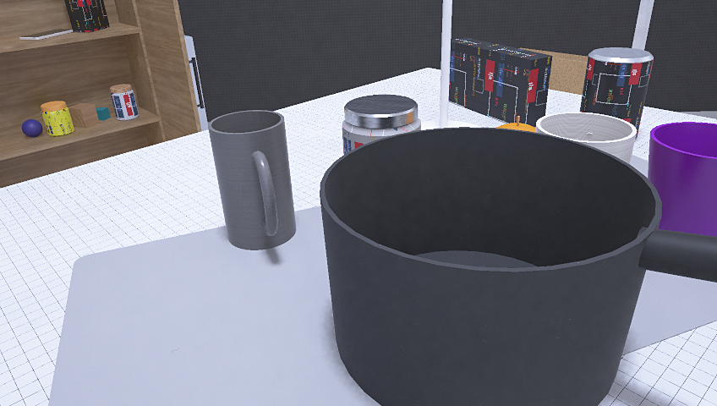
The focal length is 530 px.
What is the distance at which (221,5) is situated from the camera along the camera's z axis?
10.977ft

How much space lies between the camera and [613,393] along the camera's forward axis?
32.1 centimetres

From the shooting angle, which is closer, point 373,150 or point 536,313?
point 536,313

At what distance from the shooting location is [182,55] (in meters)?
1.549

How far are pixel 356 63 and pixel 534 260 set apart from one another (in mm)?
3180

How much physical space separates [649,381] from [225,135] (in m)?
0.352

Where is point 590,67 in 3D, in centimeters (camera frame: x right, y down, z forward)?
(29.0, -17.0, 66.0)

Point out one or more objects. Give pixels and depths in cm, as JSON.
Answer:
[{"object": "mug", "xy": [245, 179], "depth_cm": 45.2}, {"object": "box", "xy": [499, 80], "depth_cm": 75.9}]

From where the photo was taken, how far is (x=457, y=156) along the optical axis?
425mm

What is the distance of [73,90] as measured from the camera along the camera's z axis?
1765 millimetres

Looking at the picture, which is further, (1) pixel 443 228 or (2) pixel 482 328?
(1) pixel 443 228

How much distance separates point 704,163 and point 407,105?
0.260 m

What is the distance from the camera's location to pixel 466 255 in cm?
45.4

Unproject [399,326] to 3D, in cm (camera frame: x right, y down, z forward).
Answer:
(2.2, 6.5, 27.7)

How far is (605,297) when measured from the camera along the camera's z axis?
0.852 ft

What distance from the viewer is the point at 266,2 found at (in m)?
3.323

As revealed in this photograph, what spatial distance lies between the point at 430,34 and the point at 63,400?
10.862 ft

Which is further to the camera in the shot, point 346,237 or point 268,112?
point 268,112
